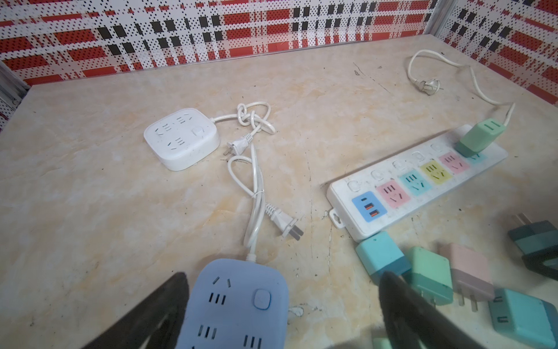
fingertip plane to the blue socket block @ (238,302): 2 inches
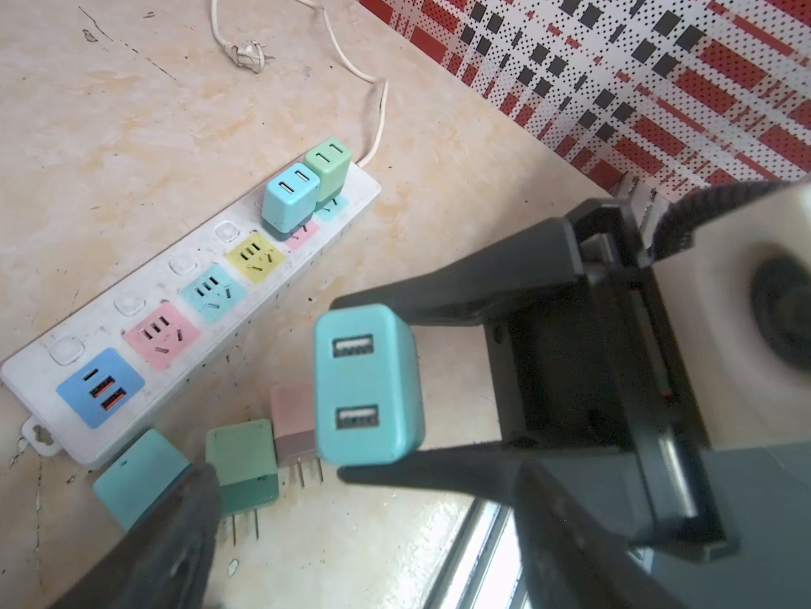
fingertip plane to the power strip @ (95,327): 6 inches
